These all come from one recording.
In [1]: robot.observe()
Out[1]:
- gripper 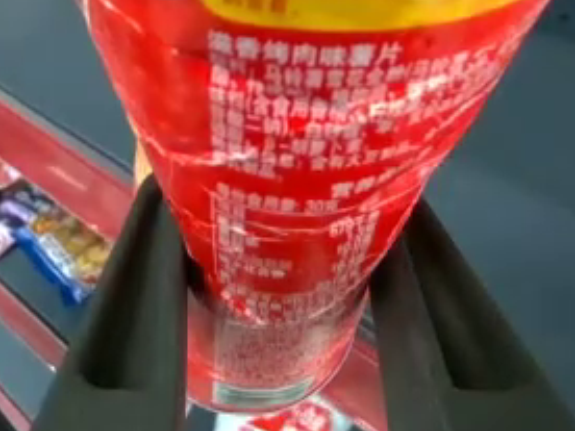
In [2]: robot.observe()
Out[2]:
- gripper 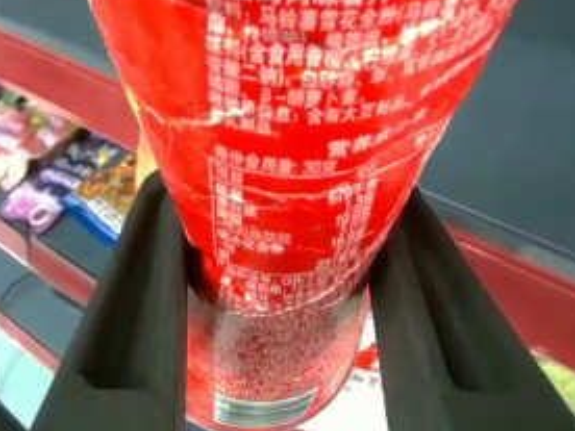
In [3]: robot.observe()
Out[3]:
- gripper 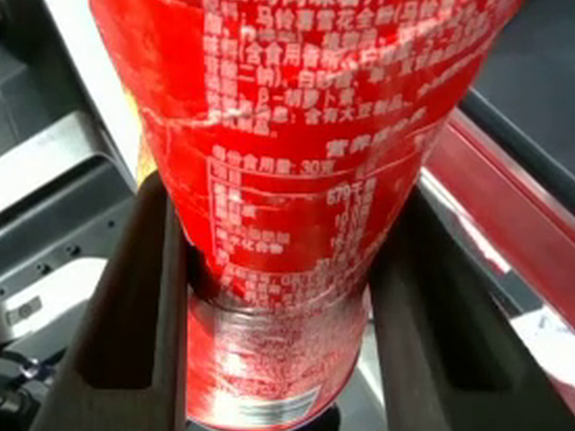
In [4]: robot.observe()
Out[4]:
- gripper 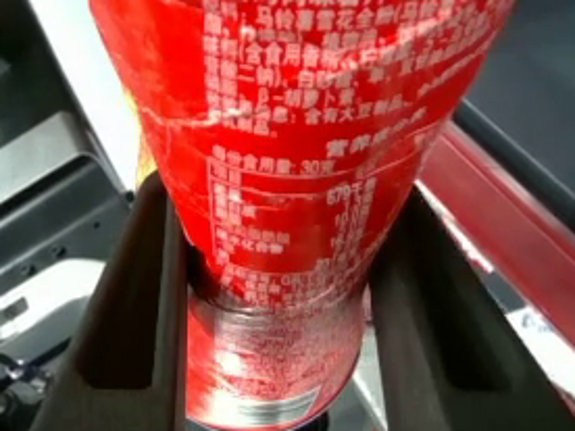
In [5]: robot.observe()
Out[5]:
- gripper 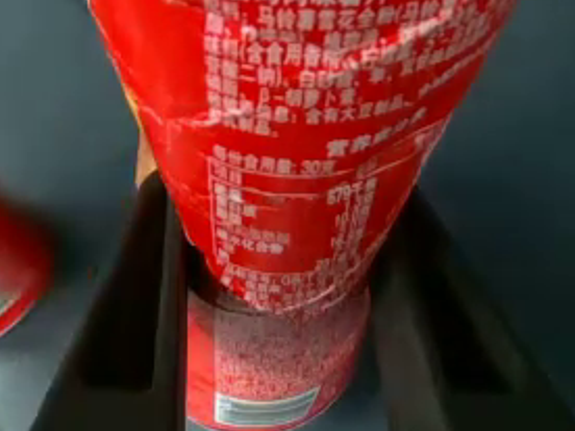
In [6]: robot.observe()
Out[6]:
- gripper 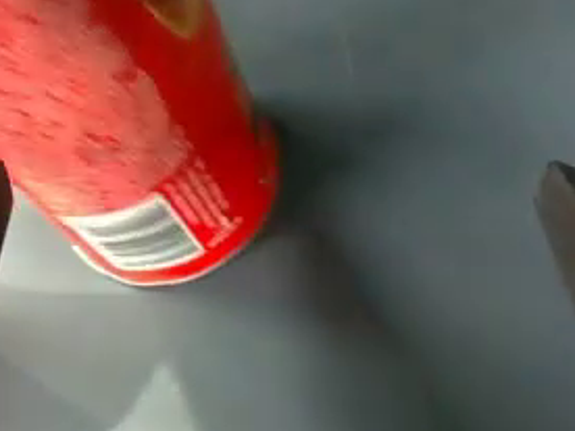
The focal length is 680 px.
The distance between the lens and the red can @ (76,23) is 106 millimetres.
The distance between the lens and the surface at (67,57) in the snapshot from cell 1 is 495 millimetres.
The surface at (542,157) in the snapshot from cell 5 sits 256 millimetres from the camera.
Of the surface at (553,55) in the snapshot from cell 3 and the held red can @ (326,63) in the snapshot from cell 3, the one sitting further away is the surface at (553,55) in the snapshot from cell 3.
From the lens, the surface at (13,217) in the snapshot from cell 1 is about 932 millimetres away.
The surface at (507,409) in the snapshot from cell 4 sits 81 millimetres from the camera.
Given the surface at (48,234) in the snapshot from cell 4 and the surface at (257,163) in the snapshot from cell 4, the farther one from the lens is the surface at (48,234) in the snapshot from cell 4.
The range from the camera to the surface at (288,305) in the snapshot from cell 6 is 182 millimetres.
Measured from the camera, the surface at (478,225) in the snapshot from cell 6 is 184 millimetres away.
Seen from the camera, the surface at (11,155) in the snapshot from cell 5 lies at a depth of 301 millimetres.
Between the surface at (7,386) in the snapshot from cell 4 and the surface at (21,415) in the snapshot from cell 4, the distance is 21 millimetres.
